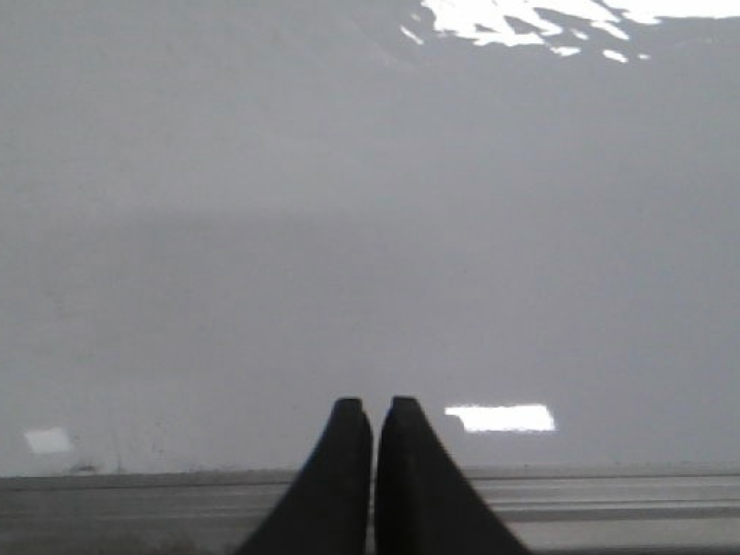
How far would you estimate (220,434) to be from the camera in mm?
171

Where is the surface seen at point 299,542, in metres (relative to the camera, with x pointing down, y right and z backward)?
(0.027, -0.007, -0.074)

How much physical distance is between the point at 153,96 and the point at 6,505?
10.1cm

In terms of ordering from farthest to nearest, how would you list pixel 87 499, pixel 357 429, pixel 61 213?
pixel 61 213 > pixel 87 499 > pixel 357 429

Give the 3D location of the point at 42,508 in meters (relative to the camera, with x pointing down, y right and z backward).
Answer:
(0.049, -0.070, -0.156)

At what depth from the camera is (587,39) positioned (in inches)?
7.19

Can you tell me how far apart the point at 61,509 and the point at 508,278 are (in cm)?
11.2

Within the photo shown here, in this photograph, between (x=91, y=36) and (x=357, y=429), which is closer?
(x=357, y=429)

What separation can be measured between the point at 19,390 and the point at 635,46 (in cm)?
17.6

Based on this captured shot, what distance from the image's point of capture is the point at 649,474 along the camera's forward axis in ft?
0.53

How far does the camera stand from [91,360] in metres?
0.18

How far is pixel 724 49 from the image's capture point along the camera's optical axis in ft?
0.59

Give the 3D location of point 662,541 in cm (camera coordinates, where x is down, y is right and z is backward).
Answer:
(5.5, 6.2, -15.4)

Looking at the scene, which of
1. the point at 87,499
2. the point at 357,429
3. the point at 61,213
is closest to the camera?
the point at 357,429

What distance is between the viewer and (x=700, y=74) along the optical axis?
0.593 feet

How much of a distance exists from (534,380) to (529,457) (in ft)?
0.06

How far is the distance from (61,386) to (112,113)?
0.224 ft

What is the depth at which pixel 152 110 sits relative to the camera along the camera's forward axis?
0.594 ft

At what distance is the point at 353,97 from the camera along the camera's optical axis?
17.9 centimetres

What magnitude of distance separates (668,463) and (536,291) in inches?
1.89

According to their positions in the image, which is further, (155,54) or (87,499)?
(155,54)

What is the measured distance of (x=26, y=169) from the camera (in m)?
0.18
